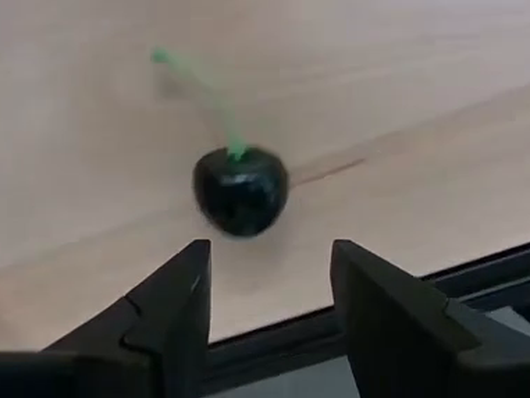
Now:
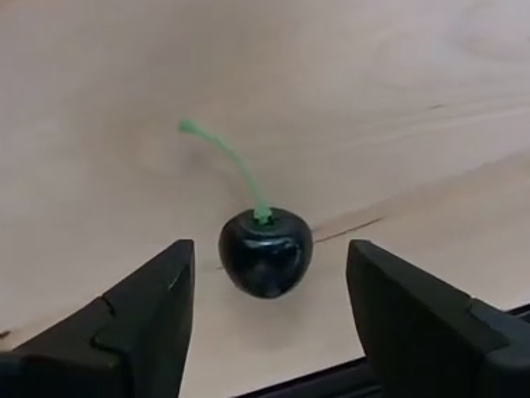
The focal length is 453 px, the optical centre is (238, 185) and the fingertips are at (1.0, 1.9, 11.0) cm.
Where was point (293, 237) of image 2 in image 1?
[269, 175]
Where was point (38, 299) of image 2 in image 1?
[13, 243]
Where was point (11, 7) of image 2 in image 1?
out of view
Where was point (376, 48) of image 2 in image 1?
out of view
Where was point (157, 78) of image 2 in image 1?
[131, 7]
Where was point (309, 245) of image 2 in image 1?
[285, 184]
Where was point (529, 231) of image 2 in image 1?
[522, 171]
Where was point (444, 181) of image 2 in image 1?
[432, 120]
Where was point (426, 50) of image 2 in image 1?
out of view
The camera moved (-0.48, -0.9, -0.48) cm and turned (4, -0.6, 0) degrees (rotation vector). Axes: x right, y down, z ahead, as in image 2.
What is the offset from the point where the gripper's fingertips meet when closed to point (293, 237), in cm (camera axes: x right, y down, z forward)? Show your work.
Match in image 1: (269, 175)
Lens distortion: small
With the camera's turn undone = (269, 175) rotated by (-4, 0.6, 0) degrees = (274, 207)
Disparity in y = 207 - 237 = -30 px
Pixels from centre = 207 - 185 = 22 px
Depth = (focal length * move down - pixels from centre * move ahead) / disparity = (453 * (-0.9) - 22 * (-0.48)) / (-30) = (-407.7 - (-10.56)) / (-30) = -397.14 / (-30) = 13.2 cm
Right of the camera = (x - centre x) * depth / focal length = (293 - 238) * 13.2 / 453 = 1.6 cm
Down from the camera = (y - centre y) * depth / focal length = (237 - 185) * 13.2 / 453 = 1.5 cm
From the fingertips = (right, down, depth) - fingertips = (1.6, 1.5, 13.2) - (1.0, 1.9, 11.0) = (0.6, -0.4, 2.2) cm
If I closed now, would that point be between the fingertips? no
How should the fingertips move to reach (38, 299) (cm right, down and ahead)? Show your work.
Match in image 1: (13, 243)
Lens distortion: small
With the camera's turn undone = (13, 243) rotated by (-4, 0.6, 0) degrees = (16, 275)
Disparity in y = 275 - 299 = -24 px
Pixels from centre = 275 - 185 = 90 px
Depth = (focal length * move down - pixels from centre * move ahead) / disparity = (453 * (-0.9) - 90 * (-0.48)) / (-24) = (-407.7 - (-43.2)) / (-24) = -364.5 / (-24) = 15.2 cm
Right of the camera = (x - centre x) * depth / focal length = (38 - 238) * 15.2 / 453 = -6.7 cm
Down from the camera = (y - centre y) * depth / focal length = (299 - 185) * 15.2 / 453 = 3.8 cm
From the fingertips = (right, down, depth) - fingertips = (-6.7, 3.8, 15.2) - (1.0, 1.9, 11.0) = (-7.7, 1.9, 4.2) cm
If I closed now, would that point be between the fingertips? no
